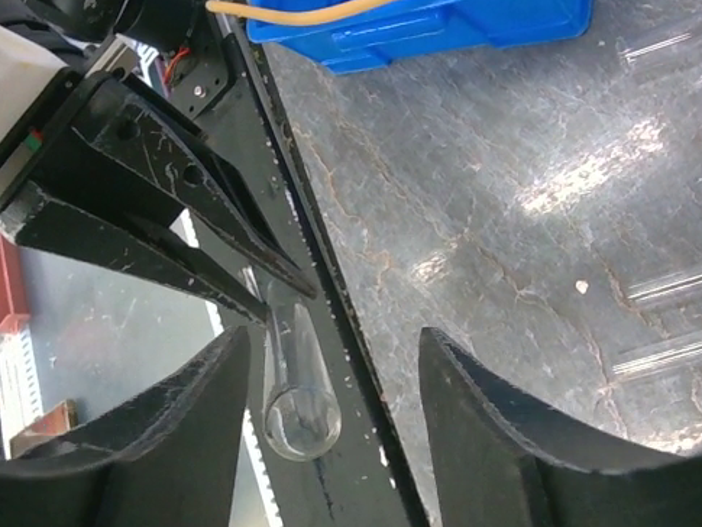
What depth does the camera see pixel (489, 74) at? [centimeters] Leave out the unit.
35.6
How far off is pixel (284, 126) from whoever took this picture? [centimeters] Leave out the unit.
46.9
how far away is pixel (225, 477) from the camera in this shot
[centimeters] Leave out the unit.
11.0
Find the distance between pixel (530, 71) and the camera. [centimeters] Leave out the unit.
34.0
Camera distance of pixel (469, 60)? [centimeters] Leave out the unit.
36.5
